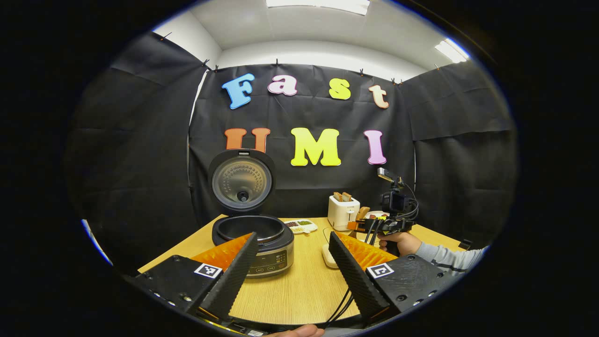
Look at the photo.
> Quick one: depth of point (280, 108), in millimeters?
923 mm
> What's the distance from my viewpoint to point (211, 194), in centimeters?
40.0 cm
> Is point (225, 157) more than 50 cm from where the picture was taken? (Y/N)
N
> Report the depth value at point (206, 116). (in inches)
33.1 in
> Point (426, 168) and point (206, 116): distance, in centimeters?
173.1 cm
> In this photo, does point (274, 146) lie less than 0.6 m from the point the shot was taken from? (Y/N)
N
